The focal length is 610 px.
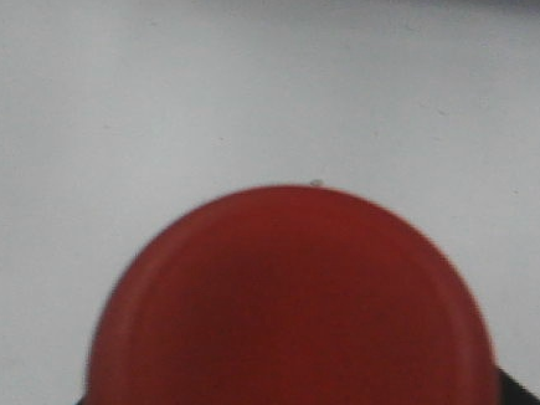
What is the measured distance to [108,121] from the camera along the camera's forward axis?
0.300 metres

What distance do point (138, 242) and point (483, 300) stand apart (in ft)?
0.479

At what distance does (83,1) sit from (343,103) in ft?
0.546

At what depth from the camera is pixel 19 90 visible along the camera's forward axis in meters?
0.311

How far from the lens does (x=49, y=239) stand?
261 mm

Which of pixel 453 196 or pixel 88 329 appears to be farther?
pixel 453 196

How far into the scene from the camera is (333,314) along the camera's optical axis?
2.99 inches

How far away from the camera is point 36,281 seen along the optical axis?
0.249m

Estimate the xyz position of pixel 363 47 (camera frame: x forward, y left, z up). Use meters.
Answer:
(0.339, -0.052, 0.086)

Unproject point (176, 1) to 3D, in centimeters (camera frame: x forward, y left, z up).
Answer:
(36.2, 5.5, 11.8)

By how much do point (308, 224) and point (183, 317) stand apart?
21mm

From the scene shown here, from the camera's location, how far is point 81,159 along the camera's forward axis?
11.23 inches

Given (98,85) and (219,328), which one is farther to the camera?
(98,85)

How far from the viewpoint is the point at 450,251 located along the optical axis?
0.264m

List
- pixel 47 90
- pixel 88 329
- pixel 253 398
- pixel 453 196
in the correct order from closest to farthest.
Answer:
pixel 253 398
pixel 88 329
pixel 453 196
pixel 47 90

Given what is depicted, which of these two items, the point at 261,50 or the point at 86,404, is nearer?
the point at 86,404

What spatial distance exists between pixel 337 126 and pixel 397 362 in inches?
9.32

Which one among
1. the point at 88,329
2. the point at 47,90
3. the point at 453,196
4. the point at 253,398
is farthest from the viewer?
the point at 47,90

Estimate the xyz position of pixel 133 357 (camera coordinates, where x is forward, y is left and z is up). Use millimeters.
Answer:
(71, 16, -18)

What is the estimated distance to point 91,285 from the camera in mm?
250

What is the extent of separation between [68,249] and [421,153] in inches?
6.51

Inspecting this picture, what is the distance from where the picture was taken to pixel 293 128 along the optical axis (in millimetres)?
300
